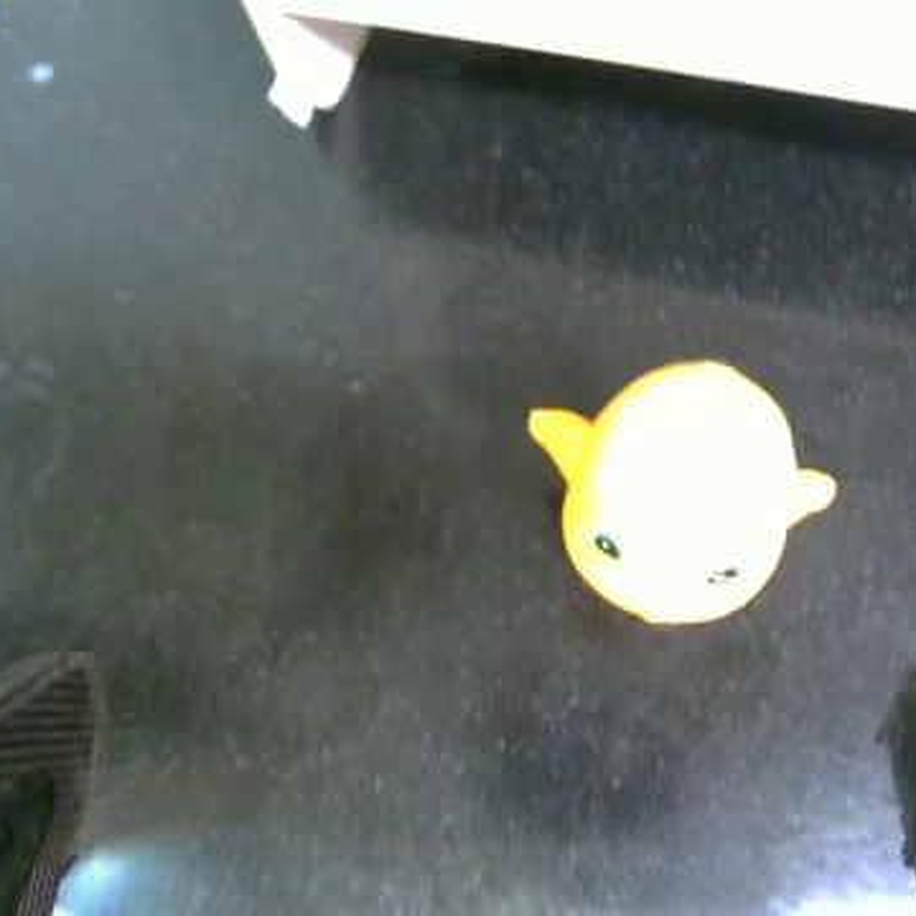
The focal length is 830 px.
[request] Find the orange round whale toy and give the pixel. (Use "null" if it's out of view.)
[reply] (680, 489)
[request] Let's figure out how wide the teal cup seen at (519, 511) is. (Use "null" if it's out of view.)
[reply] null
